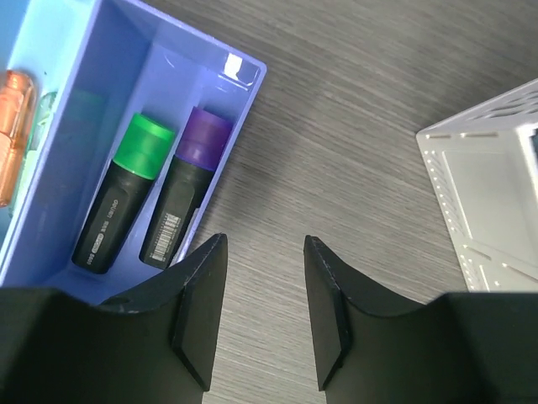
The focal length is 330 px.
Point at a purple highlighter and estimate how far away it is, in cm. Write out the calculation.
Pixel: (206, 134)
Endpoints: (153, 265), (214, 115)
Apparent span = sqrt((214 - 153)**2 + (265 - 115)**2) = 162 px
Real span ~ 10.3 cm
Distance from the camera = focal length * real span / apparent span = 330 * 10.3 / 162 = 21.0 cm
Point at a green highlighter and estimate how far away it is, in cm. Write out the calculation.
Pixel: (143, 151)
Endpoints: (101, 186), (141, 205)
Apparent span = sqrt((141 - 101)**2 + (205 - 186)**2) = 44 px
Real span ~ 2.6 cm
Distance from the camera = focal length * real span / apparent span = 330 * 2.6 / 44 = 19.5 cm
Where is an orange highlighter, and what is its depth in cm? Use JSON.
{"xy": [18, 90], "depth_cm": 19.1}
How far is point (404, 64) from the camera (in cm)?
21.1
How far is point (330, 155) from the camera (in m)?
0.22
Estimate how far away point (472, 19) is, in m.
0.21
